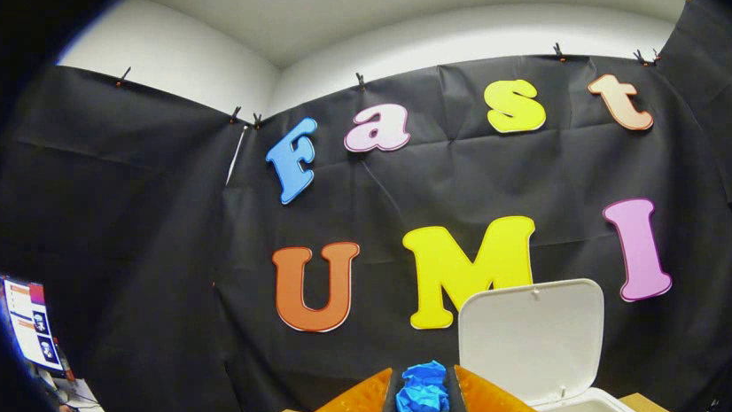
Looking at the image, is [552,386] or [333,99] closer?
[552,386]

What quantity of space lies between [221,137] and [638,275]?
1481 mm

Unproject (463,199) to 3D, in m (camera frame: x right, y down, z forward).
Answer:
(0.245, -0.022, 0.692)

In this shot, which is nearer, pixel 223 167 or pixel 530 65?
pixel 530 65

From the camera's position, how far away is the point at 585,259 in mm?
500

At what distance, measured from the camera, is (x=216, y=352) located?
2.415ft

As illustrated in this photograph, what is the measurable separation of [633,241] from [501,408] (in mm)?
686

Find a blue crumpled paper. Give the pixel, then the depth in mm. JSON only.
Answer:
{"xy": [423, 393], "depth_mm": 94}

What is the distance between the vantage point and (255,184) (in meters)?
0.979

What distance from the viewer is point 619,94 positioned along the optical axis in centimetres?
56.7

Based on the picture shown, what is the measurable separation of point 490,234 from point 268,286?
2.144 feet

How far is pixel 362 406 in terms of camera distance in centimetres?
8.5

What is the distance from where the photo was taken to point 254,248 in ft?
2.833

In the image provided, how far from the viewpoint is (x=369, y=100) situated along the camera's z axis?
0.946m

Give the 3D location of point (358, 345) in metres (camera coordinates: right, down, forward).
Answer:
(-0.033, 0.395, 0.639)

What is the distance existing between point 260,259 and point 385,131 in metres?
0.589

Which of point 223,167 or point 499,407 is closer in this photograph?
point 499,407

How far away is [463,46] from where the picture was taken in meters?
1.158

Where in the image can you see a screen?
(34, 332)
